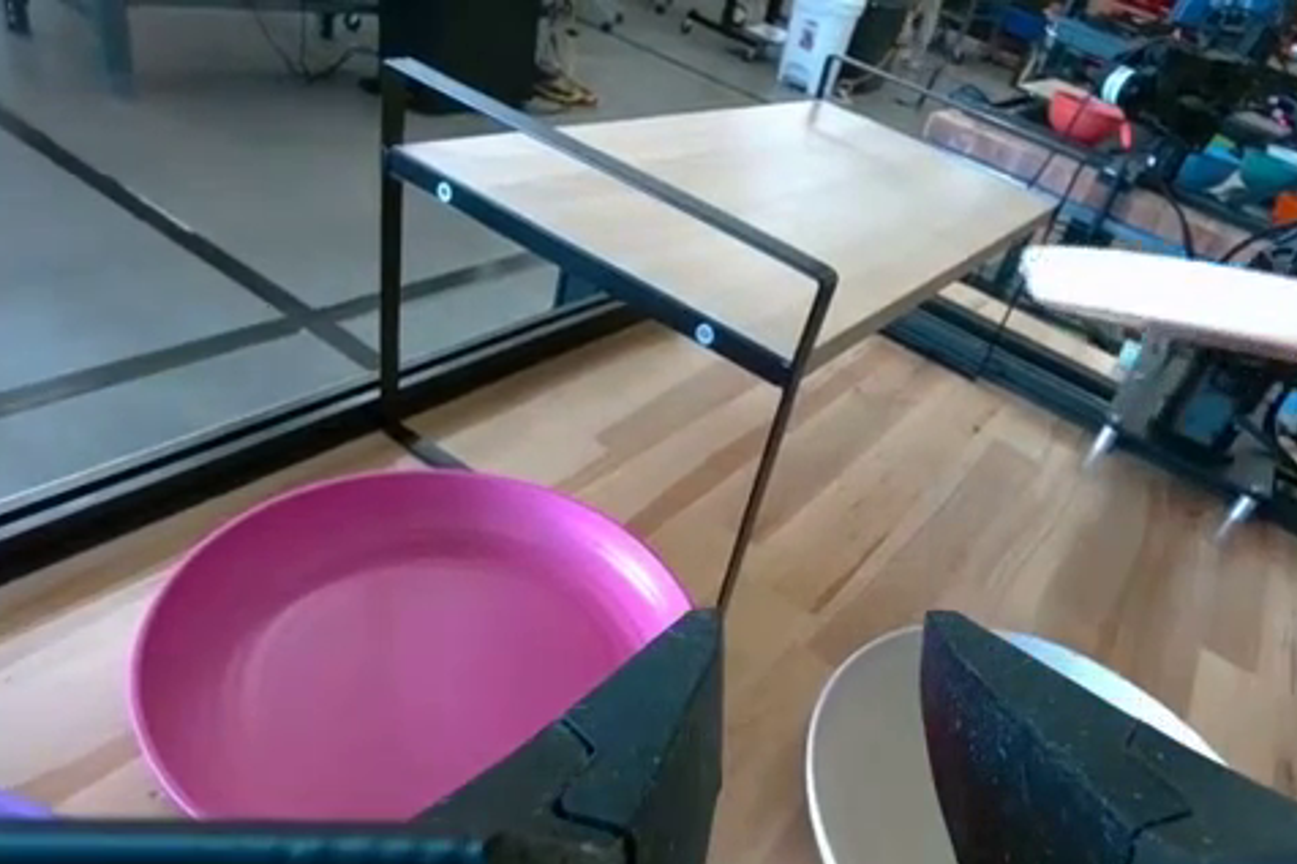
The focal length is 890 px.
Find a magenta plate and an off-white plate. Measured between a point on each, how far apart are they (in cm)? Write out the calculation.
Magenta plate: pixel (388, 625), depth ≈ 34.8 cm
Off-white plate: pixel (878, 829), depth ≈ 33.7 cm
Offset in the image plane ≈ 20.7 cm
Depth offset = 34.8 − 33.7 = 1.1 cm
Total distance = √(offset in the image plane² + depth offset²) = √(20.7² + 1.1²) = 20.7 cm
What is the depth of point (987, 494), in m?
0.566
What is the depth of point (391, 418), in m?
0.448
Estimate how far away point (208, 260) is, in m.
2.161
